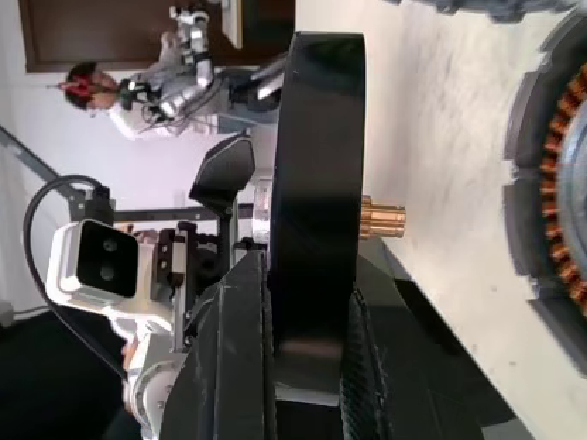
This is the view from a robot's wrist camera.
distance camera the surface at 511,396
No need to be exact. 25 cm.
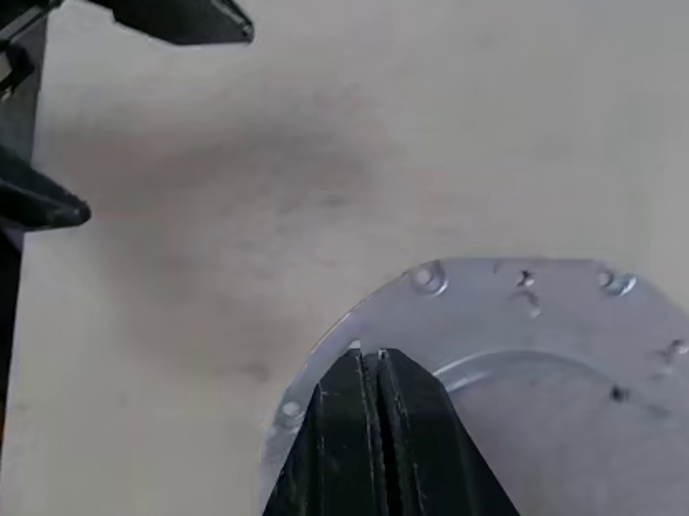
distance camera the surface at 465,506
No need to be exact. 7 cm.
